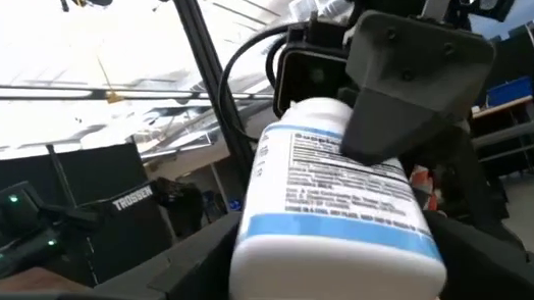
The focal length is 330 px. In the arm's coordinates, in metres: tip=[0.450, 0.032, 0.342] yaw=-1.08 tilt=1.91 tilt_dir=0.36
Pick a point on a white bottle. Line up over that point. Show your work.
White bottle: at (336, 276)
Going straight down, the gripper lands at: (330, 223)
Error right in the image ≈ -0.005 m
Error up in the image ≈ -0.036 m
Image right, in the arm's axes = (cos(yaw), sin(yaw)) = (cos(-1.08), sin(-1.08)) = (0.471, -0.882)
Image up, in the arm's axes = (-sin(yaw), cos(yaw)) = (0.882, 0.471)
Move = error right · image right + error up · image up = -0.005 · (0.471, -0.882) + (-0.036) · (0.882, 0.471) = (-0.034, -0.013) m
New position = tip + move = (0.450, 0.032) + (-0.034, -0.013) = (0.416, 0.019) m
Distance to move = √((-0.034)² + (-0.013)²) = 0.036 m
Lined up before the move (within 0.02 m)? 0.036 ≥ 0.02, so no
